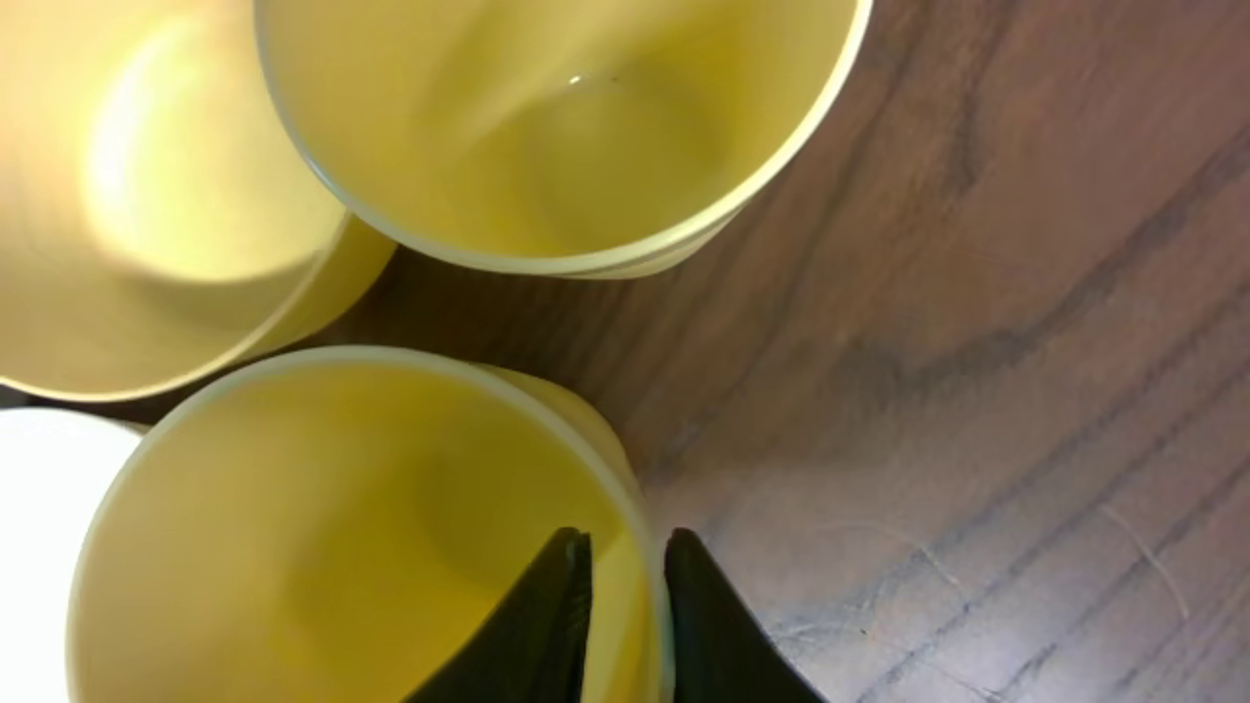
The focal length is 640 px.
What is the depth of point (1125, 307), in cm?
14.2
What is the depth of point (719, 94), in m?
0.153
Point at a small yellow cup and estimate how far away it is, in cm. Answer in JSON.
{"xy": [549, 135], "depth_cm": 15.9}
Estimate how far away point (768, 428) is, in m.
0.152
